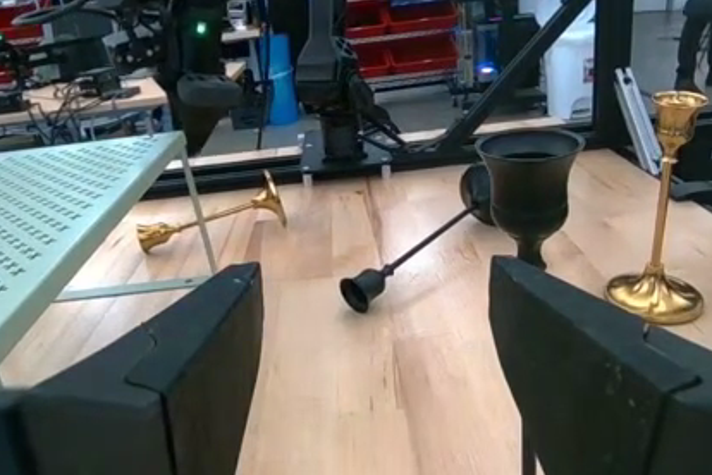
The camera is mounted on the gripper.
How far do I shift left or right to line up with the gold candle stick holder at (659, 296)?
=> 236 millimeters to the right
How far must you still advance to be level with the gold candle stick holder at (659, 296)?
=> Approximately 265 millimeters
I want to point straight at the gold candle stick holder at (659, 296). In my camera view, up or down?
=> Down
